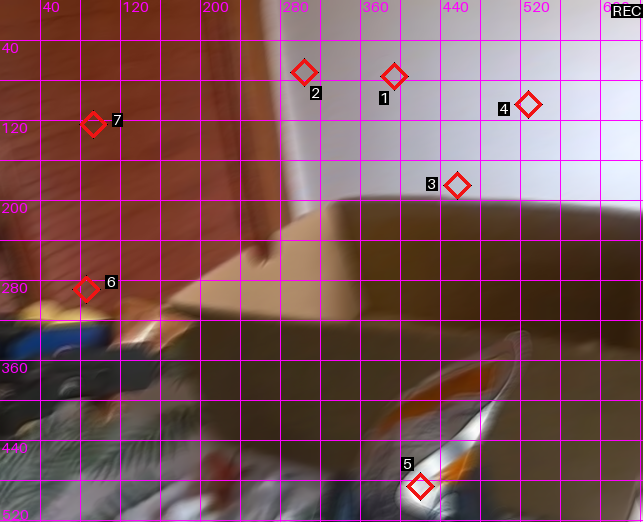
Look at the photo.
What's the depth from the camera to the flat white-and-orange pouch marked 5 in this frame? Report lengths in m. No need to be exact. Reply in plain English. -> The camera depth at the flat white-and-orange pouch marked 5 is 0.1 metres.
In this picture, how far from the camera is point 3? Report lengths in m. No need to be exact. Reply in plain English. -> Judging by eye, point 3 is 2.2 metres from the camera.
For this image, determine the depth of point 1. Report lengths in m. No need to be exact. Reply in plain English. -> Along the camera's viewing axis, point 1 is 2.1 metres out.
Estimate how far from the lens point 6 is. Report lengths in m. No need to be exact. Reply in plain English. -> Point 6 has a depth from the camera of 1.0 metres.
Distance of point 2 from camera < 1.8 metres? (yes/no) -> No
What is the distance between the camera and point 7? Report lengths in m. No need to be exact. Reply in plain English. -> The camera depth at point 7 is 1.0 metres.
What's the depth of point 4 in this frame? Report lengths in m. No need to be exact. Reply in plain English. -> The estimated depth of point 4 from the camera is 1.9 metres.
